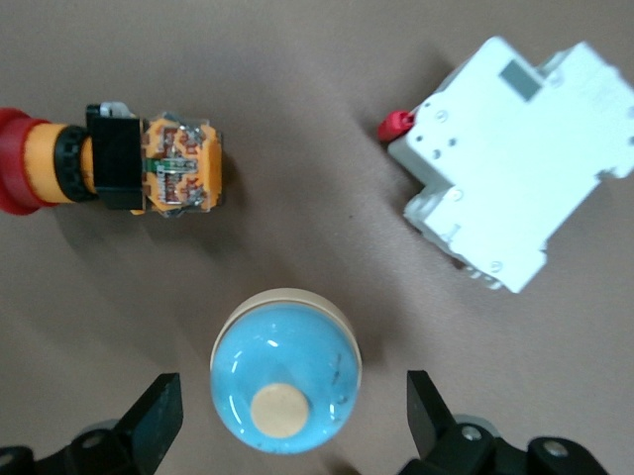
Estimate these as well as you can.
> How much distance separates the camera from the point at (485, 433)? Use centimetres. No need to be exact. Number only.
10
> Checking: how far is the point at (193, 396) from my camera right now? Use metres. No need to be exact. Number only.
0.17
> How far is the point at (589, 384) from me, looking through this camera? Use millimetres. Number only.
175
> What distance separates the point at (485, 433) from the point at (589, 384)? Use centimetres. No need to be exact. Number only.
11
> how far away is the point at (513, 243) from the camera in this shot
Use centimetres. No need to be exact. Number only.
13
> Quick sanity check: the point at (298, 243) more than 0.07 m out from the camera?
yes
